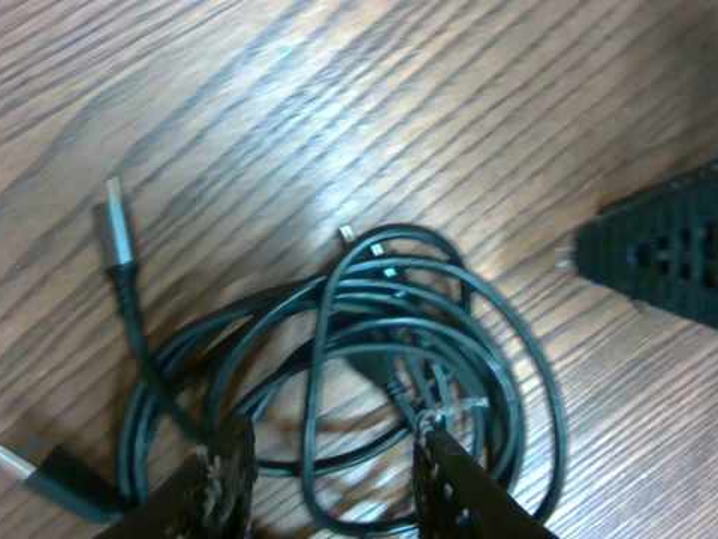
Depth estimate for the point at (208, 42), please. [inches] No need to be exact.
6 inches.
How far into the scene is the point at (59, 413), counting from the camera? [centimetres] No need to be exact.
16 centimetres.
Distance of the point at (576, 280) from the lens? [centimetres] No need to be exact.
19 centimetres.
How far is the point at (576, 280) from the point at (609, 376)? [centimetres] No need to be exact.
4 centimetres.
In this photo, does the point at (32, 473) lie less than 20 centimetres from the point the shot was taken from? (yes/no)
Yes.
